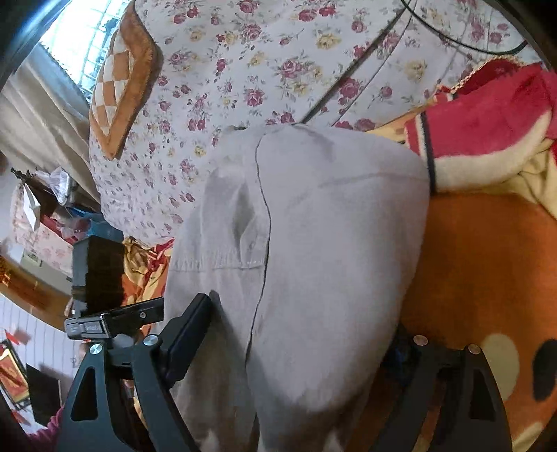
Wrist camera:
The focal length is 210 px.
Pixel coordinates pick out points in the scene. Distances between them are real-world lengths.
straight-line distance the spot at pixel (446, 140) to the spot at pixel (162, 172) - 0.50 meters
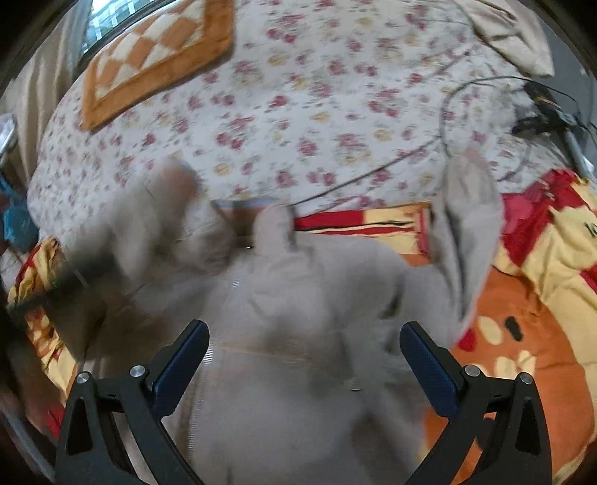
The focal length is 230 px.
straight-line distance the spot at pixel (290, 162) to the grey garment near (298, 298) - 0.21 meters
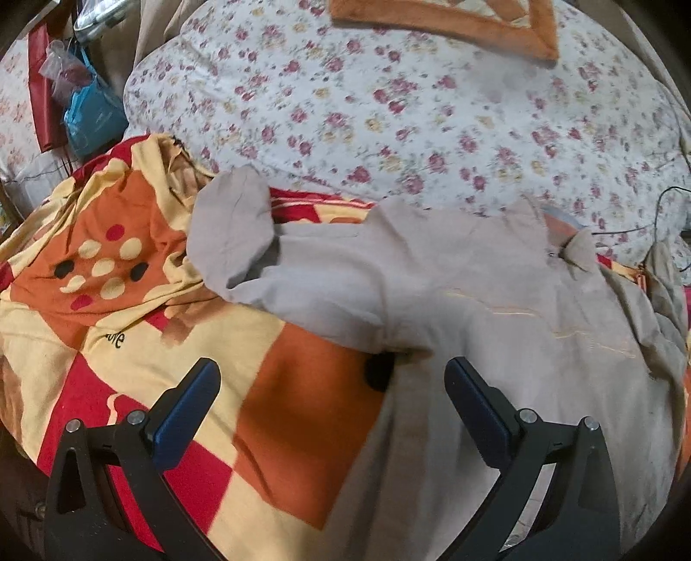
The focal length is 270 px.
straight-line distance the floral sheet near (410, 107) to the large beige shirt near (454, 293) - 0.30 meters
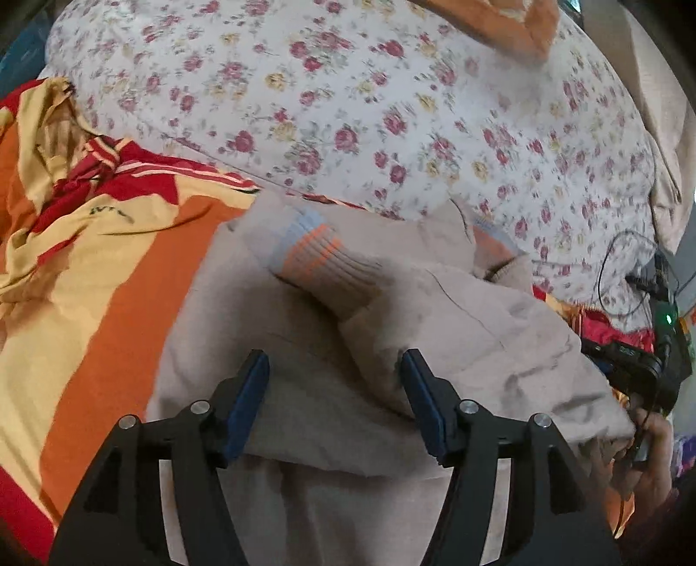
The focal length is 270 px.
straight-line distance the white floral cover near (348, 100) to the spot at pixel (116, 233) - 0.26 meters
